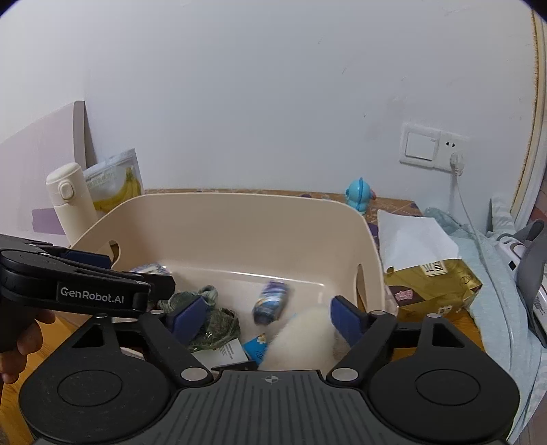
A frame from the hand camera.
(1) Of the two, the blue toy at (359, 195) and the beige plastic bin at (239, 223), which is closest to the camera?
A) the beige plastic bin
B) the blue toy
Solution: A) the beige plastic bin
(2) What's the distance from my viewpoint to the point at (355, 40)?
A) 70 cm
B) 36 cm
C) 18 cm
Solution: B) 36 cm
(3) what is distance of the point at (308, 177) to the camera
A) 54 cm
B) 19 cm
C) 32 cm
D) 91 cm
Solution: A) 54 cm
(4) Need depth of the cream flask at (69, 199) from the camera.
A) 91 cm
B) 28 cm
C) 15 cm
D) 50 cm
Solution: B) 28 cm
